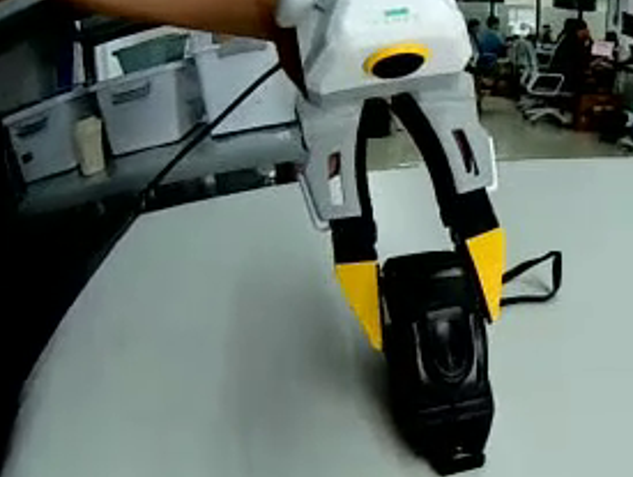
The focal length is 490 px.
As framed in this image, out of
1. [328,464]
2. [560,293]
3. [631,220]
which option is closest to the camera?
[328,464]

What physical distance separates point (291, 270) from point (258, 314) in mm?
72

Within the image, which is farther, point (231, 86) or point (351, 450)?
point (231, 86)

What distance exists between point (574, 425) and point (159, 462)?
234mm

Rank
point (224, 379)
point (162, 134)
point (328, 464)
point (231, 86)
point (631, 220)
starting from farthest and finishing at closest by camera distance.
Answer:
1. point (162, 134)
2. point (231, 86)
3. point (631, 220)
4. point (224, 379)
5. point (328, 464)

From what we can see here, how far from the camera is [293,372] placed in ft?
1.006

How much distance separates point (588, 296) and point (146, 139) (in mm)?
1332

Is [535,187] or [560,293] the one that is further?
[535,187]

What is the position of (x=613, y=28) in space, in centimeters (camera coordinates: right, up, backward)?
(338.0, 279.1, -482.0)

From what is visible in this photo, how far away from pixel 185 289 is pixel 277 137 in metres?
0.866

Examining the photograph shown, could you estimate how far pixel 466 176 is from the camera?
236mm

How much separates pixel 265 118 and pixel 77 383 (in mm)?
1085

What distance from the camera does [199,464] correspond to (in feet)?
0.802

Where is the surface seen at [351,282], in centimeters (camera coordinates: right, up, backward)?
(1.7, -2.1, -23.8)

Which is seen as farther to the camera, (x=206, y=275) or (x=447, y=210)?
(x=206, y=275)

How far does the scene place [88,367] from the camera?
35.4cm

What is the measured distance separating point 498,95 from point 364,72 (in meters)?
5.749

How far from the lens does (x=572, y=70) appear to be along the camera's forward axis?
4443 mm

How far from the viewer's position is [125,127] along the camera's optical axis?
136.3 cm

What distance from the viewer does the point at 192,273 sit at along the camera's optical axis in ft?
1.570

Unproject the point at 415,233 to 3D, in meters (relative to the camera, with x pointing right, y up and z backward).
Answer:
(0.098, 0.005, -0.476)

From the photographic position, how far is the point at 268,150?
1.190 metres

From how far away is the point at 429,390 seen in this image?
207mm
